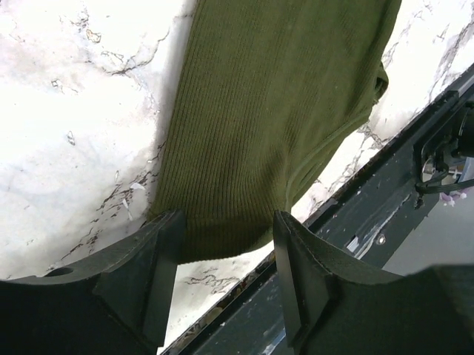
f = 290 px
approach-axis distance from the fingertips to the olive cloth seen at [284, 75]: 77 millimetres
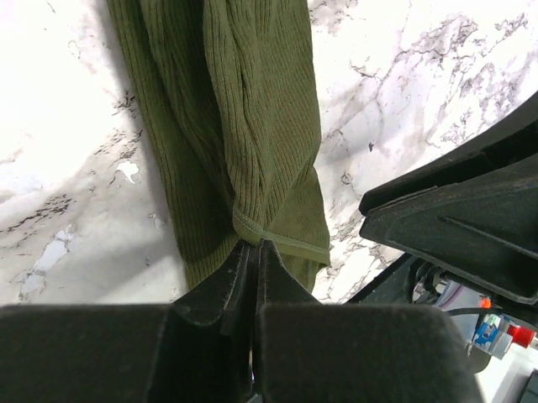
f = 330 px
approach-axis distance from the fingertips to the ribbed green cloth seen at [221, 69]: 33 millimetres
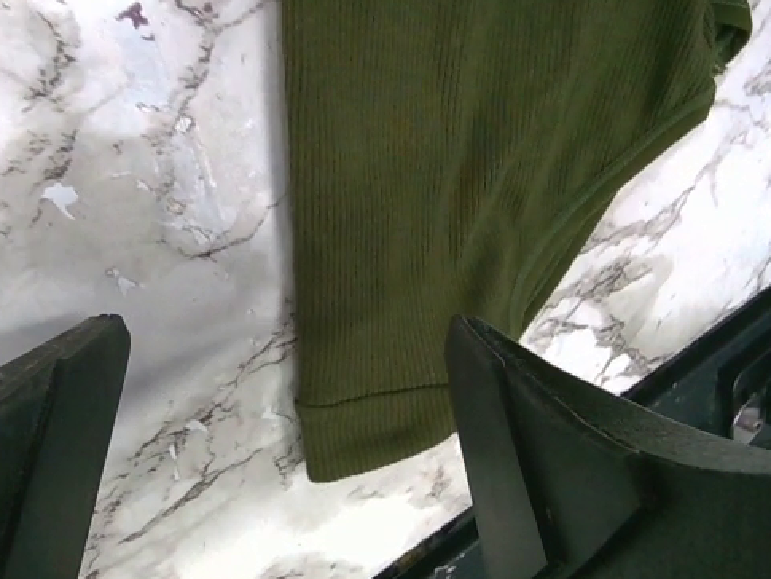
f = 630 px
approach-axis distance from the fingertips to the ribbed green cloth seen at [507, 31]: 94 millimetres
